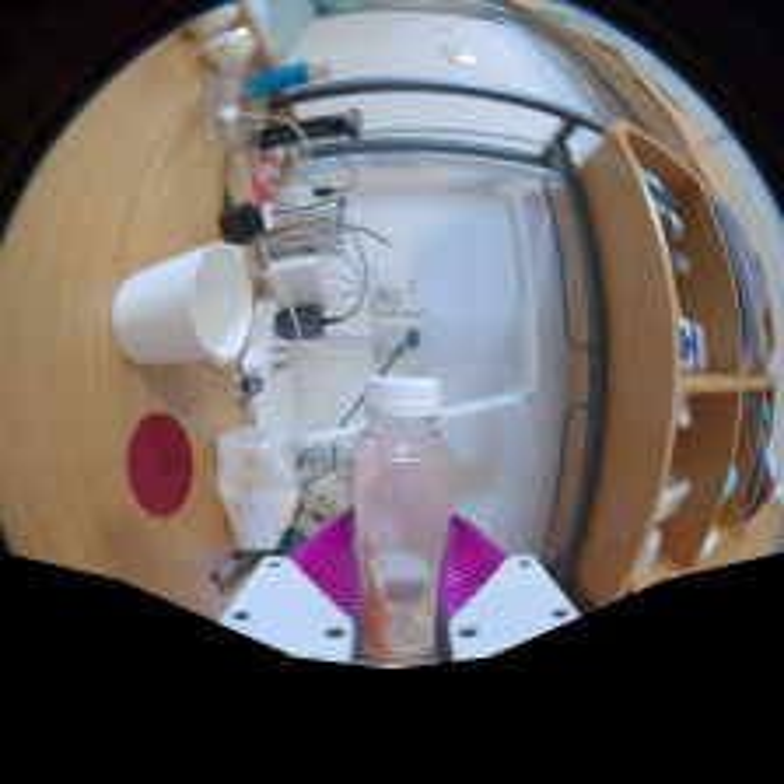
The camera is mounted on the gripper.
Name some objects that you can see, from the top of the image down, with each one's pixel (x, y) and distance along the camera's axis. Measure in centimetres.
grey metal frame: [554, 155], 36.2 cm
white power adapter: [288, 197], 37.0 cm
black power adapter: [239, 222], 26.3 cm
white power adapter: [299, 281], 36.0 cm
white wall socket: [397, 288], 46.8 cm
white cup: [190, 306], 13.0 cm
black power adapter: [309, 323], 38.0 cm
white wall socket: [393, 330], 48.0 cm
dark red round coaster: [159, 463], 18.7 cm

